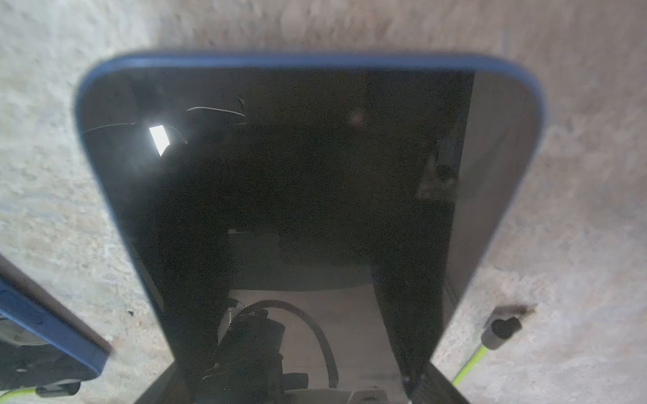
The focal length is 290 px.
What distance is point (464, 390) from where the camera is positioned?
6.82 inches

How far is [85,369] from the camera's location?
0.373 feet

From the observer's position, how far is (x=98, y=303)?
0.10 m

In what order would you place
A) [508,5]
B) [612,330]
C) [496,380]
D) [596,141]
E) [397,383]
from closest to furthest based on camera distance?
[508,5] < [596,141] < [397,383] < [612,330] < [496,380]

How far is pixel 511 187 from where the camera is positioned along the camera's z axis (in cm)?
7.3

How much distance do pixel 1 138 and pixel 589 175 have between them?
0.14 m

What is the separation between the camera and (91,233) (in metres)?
0.08

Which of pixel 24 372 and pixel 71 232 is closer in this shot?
pixel 71 232

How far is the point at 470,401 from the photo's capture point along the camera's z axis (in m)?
0.19

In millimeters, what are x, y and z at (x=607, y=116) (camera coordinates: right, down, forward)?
(62, -18, 67)

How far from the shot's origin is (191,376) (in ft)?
0.28

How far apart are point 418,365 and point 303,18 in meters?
0.09

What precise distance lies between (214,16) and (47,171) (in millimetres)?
54

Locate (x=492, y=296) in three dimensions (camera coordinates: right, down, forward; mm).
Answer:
(62, 33, 111)

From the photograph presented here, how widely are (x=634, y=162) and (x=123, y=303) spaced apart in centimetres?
15.6

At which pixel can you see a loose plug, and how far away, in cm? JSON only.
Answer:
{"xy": [503, 328], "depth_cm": 11.5}

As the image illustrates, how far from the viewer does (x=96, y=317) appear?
0.339 ft

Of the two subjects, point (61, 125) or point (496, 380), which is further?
point (496, 380)
